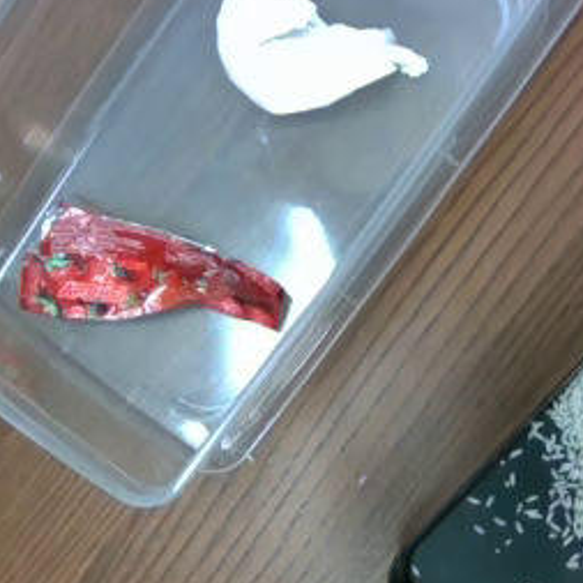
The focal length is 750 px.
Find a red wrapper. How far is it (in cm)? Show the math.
Pixel: (114, 270)
Edges: (31, 254), (284, 305)
Span in the image = √((284 - 31)² + (305 - 254)²) = 258 px
Physical span ≈ 13.1 cm
Distance = focal length · physical span / span in the image = 750 · 13.1 / 258 = 38.1 cm
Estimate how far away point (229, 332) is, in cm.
39.0
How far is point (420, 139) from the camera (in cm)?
37.6
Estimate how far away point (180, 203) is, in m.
0.399
